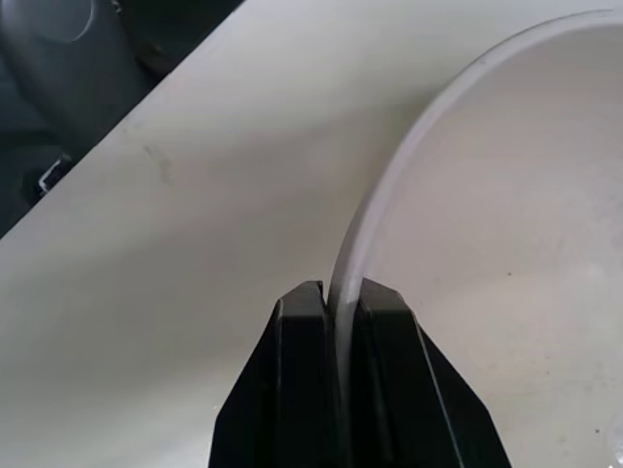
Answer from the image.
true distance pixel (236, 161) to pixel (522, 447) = 20.5 cm
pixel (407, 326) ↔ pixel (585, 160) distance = 8.4 cm
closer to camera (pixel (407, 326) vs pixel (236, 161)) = pixel (407, 326)
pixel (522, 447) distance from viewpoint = 13.1 cm
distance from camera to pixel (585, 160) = 12.9 cm
